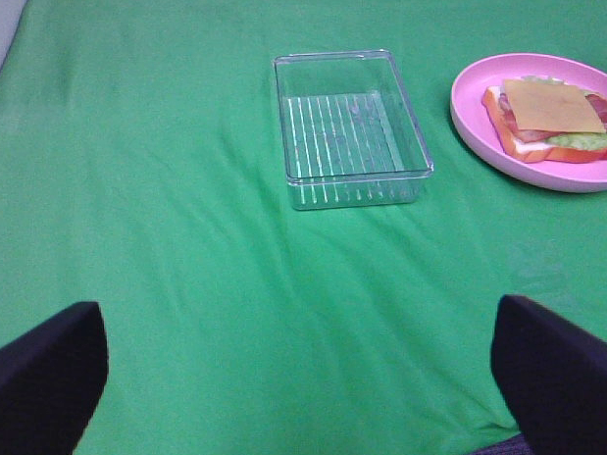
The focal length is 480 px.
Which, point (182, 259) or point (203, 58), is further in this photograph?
point (203, 58)

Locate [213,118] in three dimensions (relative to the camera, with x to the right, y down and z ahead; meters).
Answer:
(-0.101, -0.122, 0.536)

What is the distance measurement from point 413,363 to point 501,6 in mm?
564

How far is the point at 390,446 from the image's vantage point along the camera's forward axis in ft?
1.106

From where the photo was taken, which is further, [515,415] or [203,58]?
[203,58]

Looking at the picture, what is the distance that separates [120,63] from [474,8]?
1.615 ft

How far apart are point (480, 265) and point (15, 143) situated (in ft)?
1.572

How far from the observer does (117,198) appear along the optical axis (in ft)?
1.522

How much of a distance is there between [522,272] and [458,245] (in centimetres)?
5.6

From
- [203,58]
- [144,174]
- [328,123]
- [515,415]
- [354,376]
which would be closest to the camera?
[515,415]

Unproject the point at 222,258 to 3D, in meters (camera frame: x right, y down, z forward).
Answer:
(-0.071, 0.027, 0.424)

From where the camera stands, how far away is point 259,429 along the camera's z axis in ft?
1.124

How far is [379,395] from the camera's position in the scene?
1.171 ft

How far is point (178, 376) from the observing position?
1.192 ft

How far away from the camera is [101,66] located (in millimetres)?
590

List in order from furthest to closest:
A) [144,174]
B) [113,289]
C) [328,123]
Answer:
1. [328,123]
2. [144,174]
3. [113,289]

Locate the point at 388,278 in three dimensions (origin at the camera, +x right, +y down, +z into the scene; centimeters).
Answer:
(7.3, 4.3, 41.6)

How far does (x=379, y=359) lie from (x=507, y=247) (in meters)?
0.162

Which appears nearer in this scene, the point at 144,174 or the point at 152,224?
the point at 152,224

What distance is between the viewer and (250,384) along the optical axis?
0.360 meters

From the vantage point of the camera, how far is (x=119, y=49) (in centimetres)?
61.3

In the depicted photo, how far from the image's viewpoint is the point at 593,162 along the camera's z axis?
0.493 meters

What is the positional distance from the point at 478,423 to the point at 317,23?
53.0 cm
